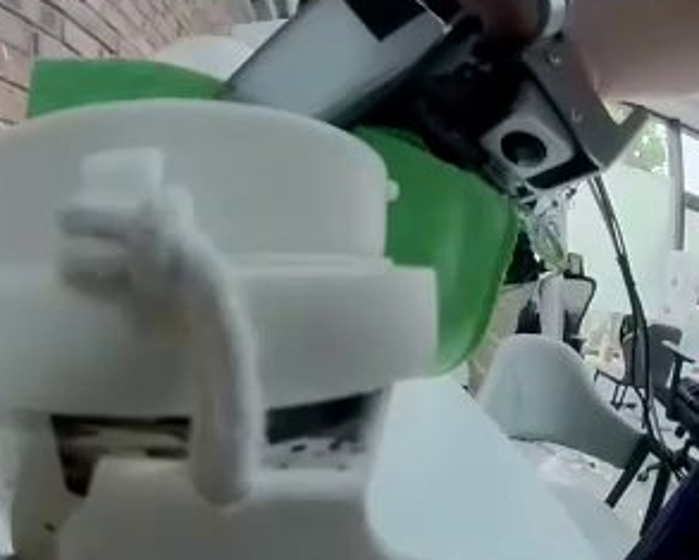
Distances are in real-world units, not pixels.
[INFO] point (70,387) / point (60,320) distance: 0.013 m
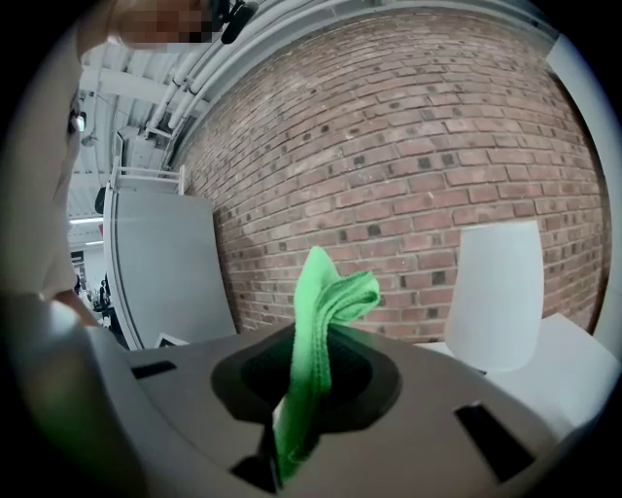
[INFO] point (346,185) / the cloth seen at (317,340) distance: 0.476 m
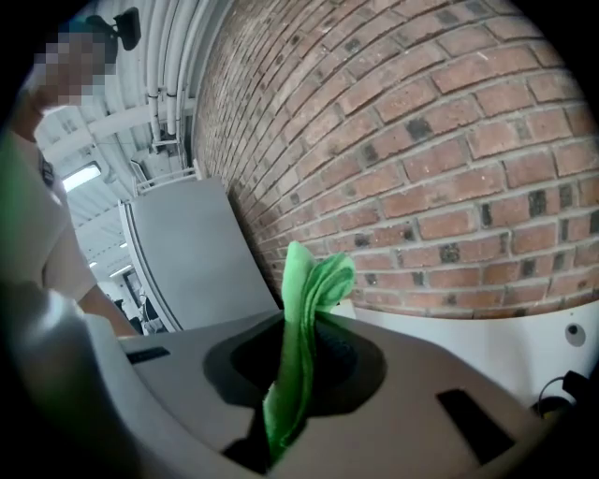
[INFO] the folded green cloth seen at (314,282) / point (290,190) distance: 0.391 m
